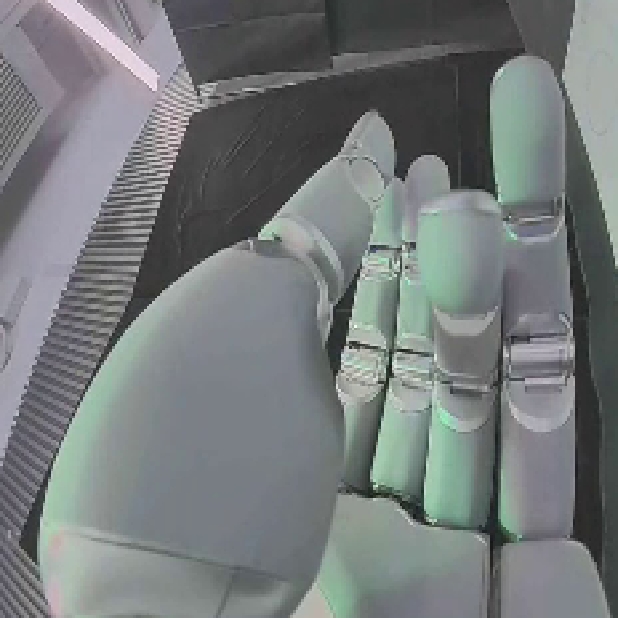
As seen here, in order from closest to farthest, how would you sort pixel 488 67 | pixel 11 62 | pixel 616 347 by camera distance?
1. pixel 616 347
2. pixel 488 67
3. pixel 11 62

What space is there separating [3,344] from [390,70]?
6.461 feet

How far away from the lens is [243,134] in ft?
4.159

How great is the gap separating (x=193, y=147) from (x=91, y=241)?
1.960 ft

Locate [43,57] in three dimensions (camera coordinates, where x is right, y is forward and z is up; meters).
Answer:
(-1.745, 1.773, 1.303)

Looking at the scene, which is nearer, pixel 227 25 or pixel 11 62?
pixel 227 25

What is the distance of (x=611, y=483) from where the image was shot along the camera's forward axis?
249 millimetres

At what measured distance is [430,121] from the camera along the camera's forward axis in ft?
3.255

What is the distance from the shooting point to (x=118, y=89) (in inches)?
78.90

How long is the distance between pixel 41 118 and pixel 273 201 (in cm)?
186.2

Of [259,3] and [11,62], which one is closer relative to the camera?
[259,3]

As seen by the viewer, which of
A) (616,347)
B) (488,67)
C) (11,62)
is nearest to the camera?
(616,347)

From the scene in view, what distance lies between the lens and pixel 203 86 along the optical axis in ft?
5.096

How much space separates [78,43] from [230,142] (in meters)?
1.791

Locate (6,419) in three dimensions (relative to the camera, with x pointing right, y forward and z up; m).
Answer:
(-1.316, 1.243, -0.411)

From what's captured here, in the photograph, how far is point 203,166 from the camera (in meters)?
1.270

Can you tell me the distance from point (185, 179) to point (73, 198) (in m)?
0.894

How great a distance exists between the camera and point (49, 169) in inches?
73.79

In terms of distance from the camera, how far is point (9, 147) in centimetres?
162.9

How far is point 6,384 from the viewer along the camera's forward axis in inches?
51.77

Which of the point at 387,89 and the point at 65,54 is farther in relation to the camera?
the point at 65,54

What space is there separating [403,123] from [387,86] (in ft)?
0.577

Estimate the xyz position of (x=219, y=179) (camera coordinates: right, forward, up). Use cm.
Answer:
(-31.1, 120.8, 36.0)
